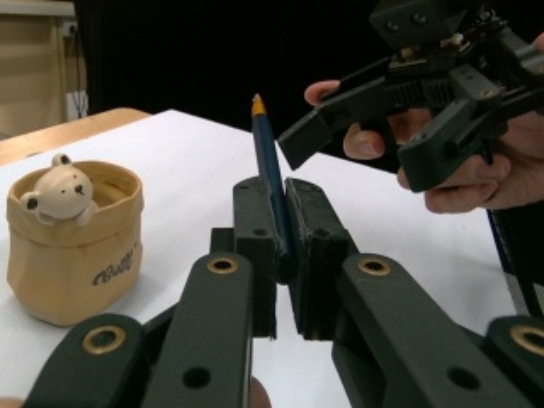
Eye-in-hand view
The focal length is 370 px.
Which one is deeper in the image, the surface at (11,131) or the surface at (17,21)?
The surface at (11,131).

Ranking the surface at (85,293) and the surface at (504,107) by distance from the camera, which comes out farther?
The surface at (85,293).

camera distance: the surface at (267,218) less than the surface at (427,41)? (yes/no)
Yes.

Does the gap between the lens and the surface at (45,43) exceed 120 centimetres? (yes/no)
Yes.

